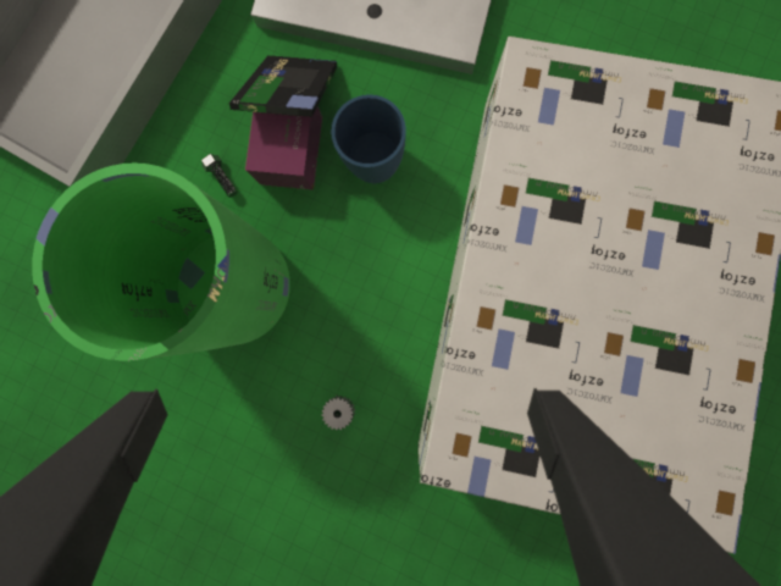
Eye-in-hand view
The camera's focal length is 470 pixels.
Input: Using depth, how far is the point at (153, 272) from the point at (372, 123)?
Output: About 181 mm
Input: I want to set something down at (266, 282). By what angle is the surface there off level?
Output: About 88 deg
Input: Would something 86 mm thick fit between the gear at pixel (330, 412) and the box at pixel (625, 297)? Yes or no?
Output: No
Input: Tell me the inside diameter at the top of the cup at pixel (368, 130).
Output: About 43 mm
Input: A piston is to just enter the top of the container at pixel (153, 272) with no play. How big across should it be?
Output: About 83 mm
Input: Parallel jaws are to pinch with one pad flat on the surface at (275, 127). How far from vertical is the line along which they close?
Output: About 0 deg
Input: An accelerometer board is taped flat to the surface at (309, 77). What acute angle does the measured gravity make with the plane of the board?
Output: About 50 deg
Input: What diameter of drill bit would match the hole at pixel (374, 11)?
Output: About 12 mm
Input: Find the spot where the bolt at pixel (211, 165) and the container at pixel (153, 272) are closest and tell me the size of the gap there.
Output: About 21 mm
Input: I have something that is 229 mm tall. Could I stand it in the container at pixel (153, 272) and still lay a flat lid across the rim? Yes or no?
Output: No
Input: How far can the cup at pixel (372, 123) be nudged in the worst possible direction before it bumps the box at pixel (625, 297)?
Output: About 49 mm
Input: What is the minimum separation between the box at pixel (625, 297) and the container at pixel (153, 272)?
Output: About 111 mm
